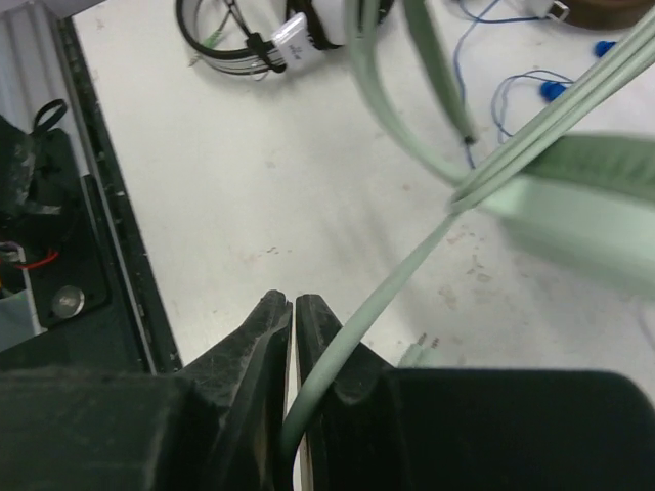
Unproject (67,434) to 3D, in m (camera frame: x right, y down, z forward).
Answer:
(-0.018, 0.013, 0.030)

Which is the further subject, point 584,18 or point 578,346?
point 584,18

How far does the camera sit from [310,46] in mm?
406

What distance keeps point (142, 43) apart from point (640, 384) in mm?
558

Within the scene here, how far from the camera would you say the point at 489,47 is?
43.0 centimetres

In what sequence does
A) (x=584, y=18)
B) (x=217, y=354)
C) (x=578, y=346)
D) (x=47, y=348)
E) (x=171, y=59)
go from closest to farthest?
(x=217, y=354) < (x=578, y=346) < (x=47, y=348) < (x=584, y=18) < (x=171, y=59)

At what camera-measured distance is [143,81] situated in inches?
18.05

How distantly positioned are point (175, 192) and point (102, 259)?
0.299 ft

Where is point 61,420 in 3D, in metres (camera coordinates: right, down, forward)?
(-0.019, 0.013, 0.031)

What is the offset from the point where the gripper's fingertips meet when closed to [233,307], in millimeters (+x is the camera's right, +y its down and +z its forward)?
(-70, 36, 234)

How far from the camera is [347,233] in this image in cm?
39.2

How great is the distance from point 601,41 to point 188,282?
43.1 cm

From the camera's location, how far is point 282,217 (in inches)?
15.82

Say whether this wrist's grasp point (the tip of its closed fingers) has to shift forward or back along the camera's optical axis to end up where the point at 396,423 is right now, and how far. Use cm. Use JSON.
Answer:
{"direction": "back", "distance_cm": 11.3}

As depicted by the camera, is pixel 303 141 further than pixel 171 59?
No

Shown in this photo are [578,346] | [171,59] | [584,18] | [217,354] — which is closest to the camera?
[217,354]

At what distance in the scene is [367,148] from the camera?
16.24 inches

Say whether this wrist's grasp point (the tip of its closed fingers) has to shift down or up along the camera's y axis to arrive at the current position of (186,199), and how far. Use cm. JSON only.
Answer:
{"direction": "up", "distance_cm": 6.1}

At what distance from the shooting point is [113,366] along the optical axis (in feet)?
1.220

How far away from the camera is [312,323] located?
10.6 cm

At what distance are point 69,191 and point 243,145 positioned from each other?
17.5cm

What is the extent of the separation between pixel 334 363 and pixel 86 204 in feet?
1.355

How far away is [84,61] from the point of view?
0.478 meters

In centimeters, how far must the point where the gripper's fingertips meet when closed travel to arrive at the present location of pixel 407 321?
23.5

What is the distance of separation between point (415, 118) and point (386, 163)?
53 mm

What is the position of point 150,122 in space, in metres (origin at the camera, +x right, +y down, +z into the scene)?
(-0.181, -0.126, 0.444)

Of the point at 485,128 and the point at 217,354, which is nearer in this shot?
the point at 217,354
